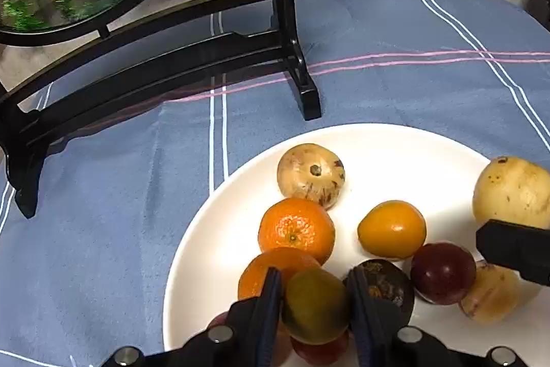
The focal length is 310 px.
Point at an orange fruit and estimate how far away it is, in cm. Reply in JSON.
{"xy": [292, 222], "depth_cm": 17.1}
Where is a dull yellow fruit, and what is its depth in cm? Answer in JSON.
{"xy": [516, 190], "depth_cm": 10.0}
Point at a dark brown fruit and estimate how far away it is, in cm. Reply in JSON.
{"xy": [442, 273], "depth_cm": 15.6}
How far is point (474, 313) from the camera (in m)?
0.16
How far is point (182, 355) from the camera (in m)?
0.07
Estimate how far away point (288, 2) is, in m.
0.24
